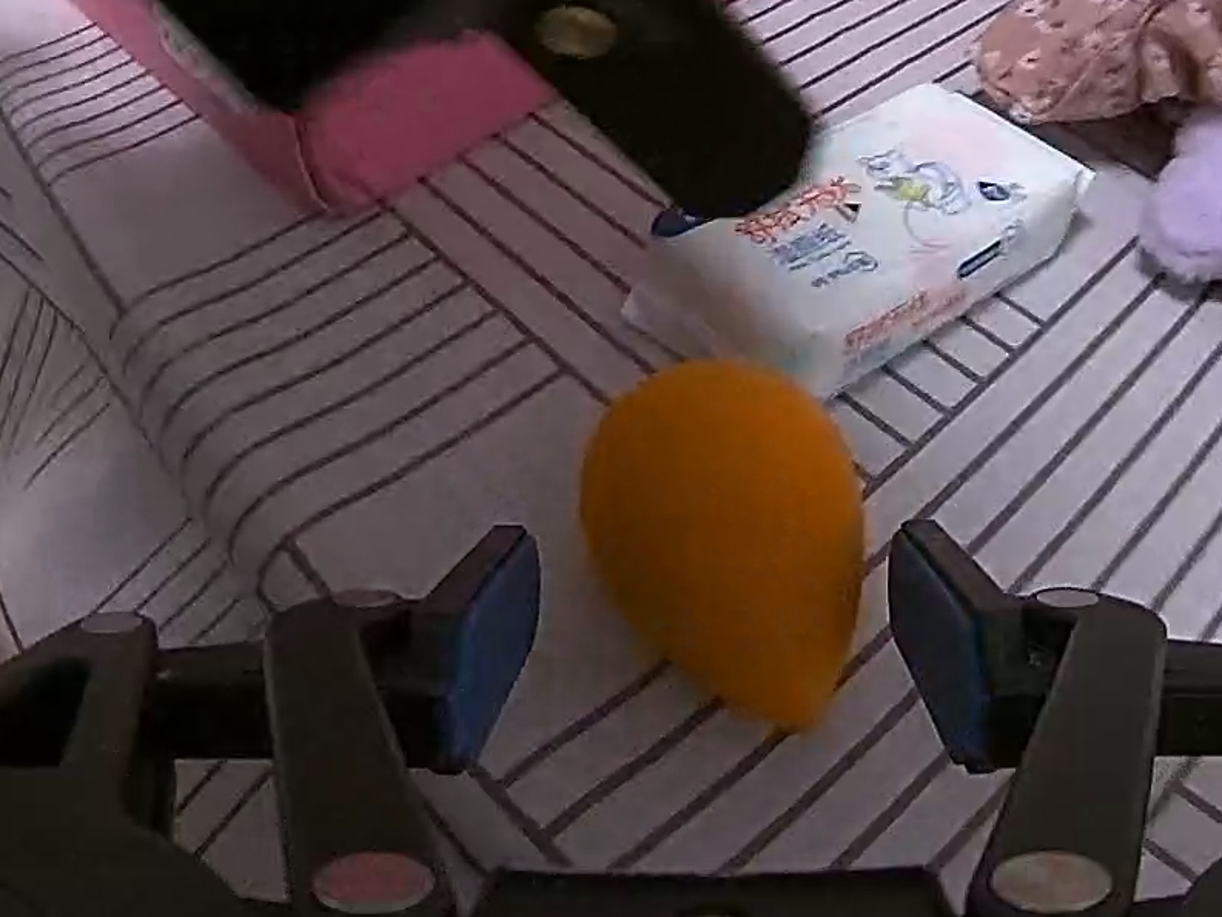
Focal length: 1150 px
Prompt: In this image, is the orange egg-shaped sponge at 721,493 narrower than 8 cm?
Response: Yes.

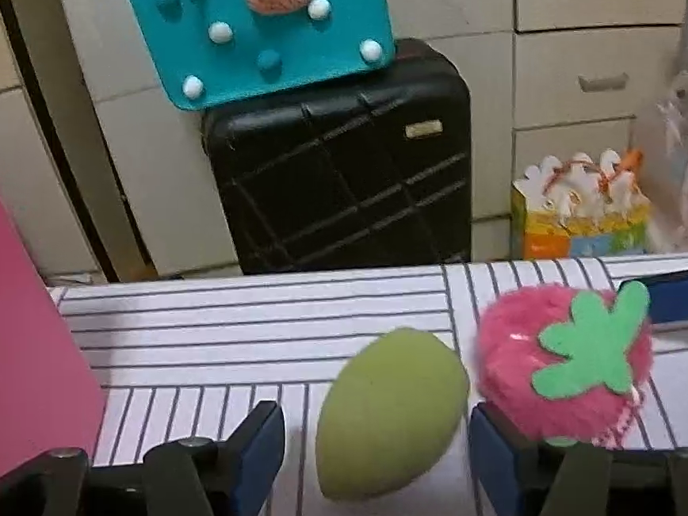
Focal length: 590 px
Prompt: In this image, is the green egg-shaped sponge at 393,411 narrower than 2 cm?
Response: No.

